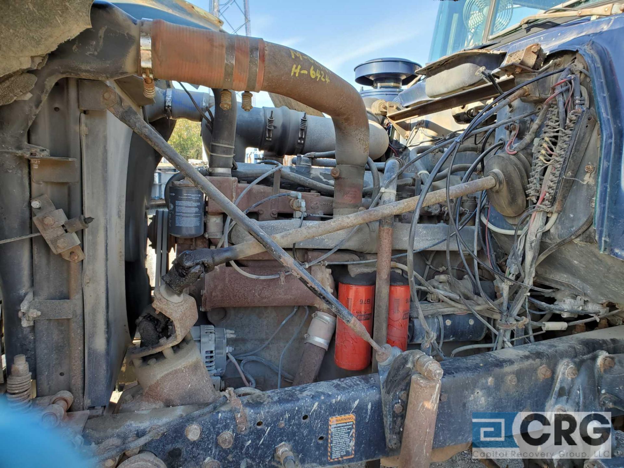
<question>Which one is farther, camera-wise: the black rubber hose @ 223,134 or the metal support rod @ 229,208?</question>
<answer>the black rubber hose</answer>
<question>farther from camera: the red oil filter @ 345,335 or pixel 14,147?</question>
<answer>the red oil filter @ 345,335</answer>
<question>Quick one: pixel 277,144 or pixel 268,192, which is farther out from the camera?</question>
<answer>pixel 277,144</answer>
<question>How far off is pixel 559,192 from whoever took this picture, in metres?</question>
<answer>1.39 meters</answer>
<question>Kindly provide the distance between pixel 268,192 and the black rubber hose @ 223,134. Measure in metres.</question>
<answer>0.24 meters</answer>
<question>how far the red oil filter @ 345,335 from the metal support rod @ 229,208
Measure in metres.</question>
<answer>0.60 meters</answer>
<question>Give me the direct distance from pixel 14,147 to pixel 559,192. Measure in metres.</question>
<answer>1.40 meters</answer>
